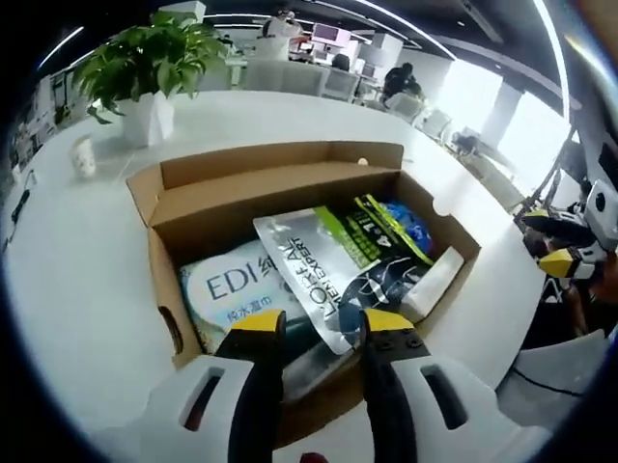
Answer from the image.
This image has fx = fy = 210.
Work out how far the spot at (415,156) is from the camera's viewpoint. Report lengths in inches.
23.5 inches
which is deeper the spot at (367,204) or the spot at (444,164)
The spot at (444,164)
what's the gap in depth from the spot at (397,331) to the spot at (276,122)
Report lengths in inches.
16.6 inches
From this vantage point, how far off is the spot at (406,350) in inches?
2.5 inches
Find the real distance, not the image one, between the spot at (406,350) and the spot at (444,164). Report lengths in inches.
31.7 inches
